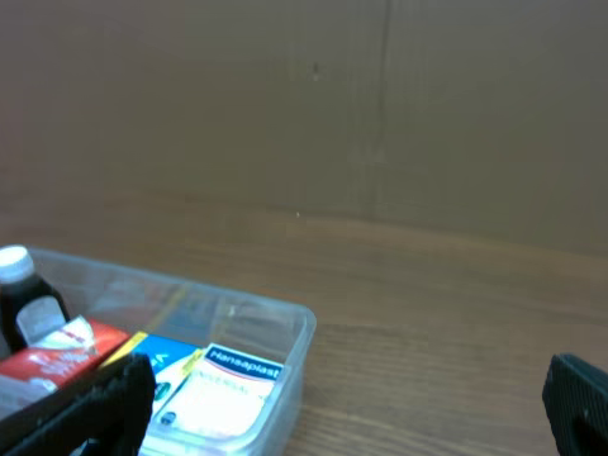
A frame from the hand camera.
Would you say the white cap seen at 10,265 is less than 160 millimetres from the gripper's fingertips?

No.

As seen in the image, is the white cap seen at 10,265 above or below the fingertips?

Above.

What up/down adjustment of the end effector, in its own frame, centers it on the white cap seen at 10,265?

108 millimetres down.

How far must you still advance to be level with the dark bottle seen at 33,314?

About 235 millimetres.

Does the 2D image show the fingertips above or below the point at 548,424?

Above.

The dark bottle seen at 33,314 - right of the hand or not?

No.

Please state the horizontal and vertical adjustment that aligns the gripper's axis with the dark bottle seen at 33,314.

289 millimetres left; 160 millimetres down.

